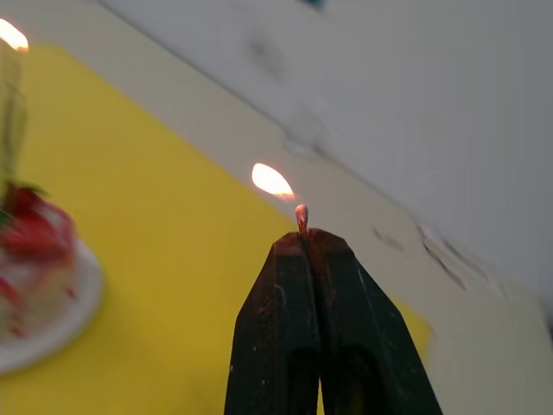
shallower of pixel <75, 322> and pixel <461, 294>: Pixel <75, 322>
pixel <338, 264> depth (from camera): 7 cm
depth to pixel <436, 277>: 53 cm
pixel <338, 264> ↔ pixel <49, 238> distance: 18 cm
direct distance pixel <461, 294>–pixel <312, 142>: 37 cm
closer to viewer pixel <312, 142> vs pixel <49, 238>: Pixel <49, 238>
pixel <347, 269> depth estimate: 7 cm
